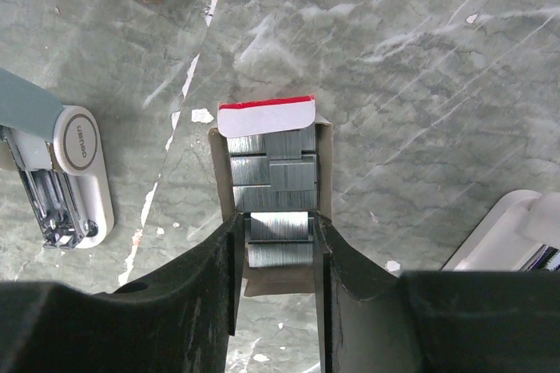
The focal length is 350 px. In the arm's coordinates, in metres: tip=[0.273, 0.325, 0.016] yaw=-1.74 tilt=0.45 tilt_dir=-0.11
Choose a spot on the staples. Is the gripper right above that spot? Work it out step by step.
Staples: at (274, 170)
Going straight down, the gripper lands at: (280, 223)
Gap right in the image ≈ -0.002 m
Gap up in the image ≈ 0.025 m
Image right, in the arm's axes = (cos(yaw), sin(yaw)) = (cos(-1.74), sin(-1.74)) = (-0.168, -0.986)
Image up, in the arm's axes = (-sin(yaw), cos(yaw)) = (0.986, -0.168)
Move = gap right × image right + gap up × image up = -0.002 × (-0.168, -0.986) + 0.025 × (0.986, -0.168) = (0.025, -0.002) m
Goal = tip + move = (0.273, 0.325) + (0.025, -0.002) = (0.298, 0.323) m
Distance to move = √(0.025² + (-0.002)²) = 0.025 m
Lined up (within 0.02 m)? 0.025 ≥ 0.02, so no
